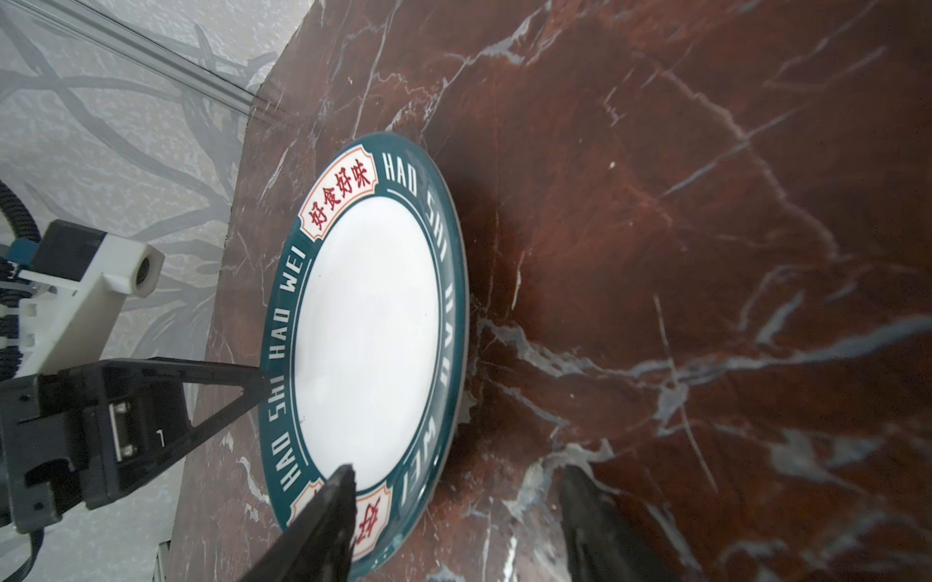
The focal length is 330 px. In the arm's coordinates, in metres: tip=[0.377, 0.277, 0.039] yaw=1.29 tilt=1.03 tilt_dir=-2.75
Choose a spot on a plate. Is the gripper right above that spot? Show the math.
Plate: pixel (367, 320)
Going straight down, the gripper lands at: (507, 465)
Error right in the image ≈ -0.081 m
Error up in the image ≈ 0.057 m
Image right, in the arm's axes = (cos(yaw), sin(yaw)) = (cos(1.29), sin(1.29)) = (0.277, 0.961)
Image up, in the arm's axes = (-sin(yaw), cos(yaw)) = (-0.961, 0.277)
Move = error right × image right + error up × image up = -0.081 × (0.277, 0.961) + 0.057 × (-0.961, 0.277) = (-0.077, -0.062) m
Target = tip + move = (0.377, 0.277) + (-0.077, -0.062) = (0.300, 0.215) m
Length of the move = √((-0.077)² + (-0.062)²) = 0.099 m
Lined up (within 0.02 m)? 0.099 ≥ 0.02, so no
